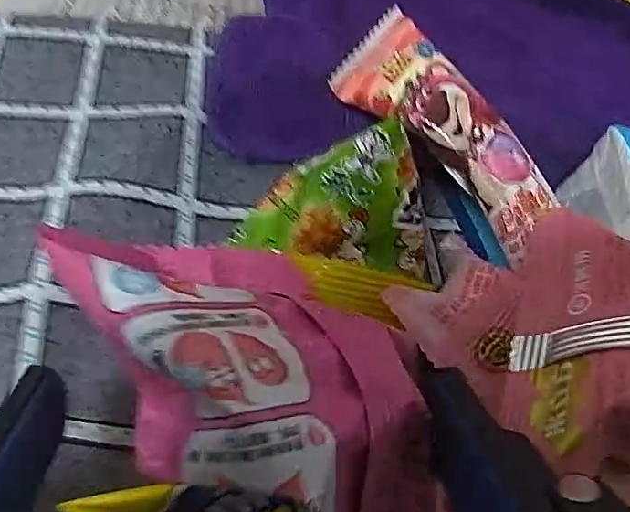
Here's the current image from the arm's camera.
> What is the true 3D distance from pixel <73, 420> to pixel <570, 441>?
~4.6 in.
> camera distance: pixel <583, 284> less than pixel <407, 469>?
Nope.
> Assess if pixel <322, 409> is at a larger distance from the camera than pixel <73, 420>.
Nope.
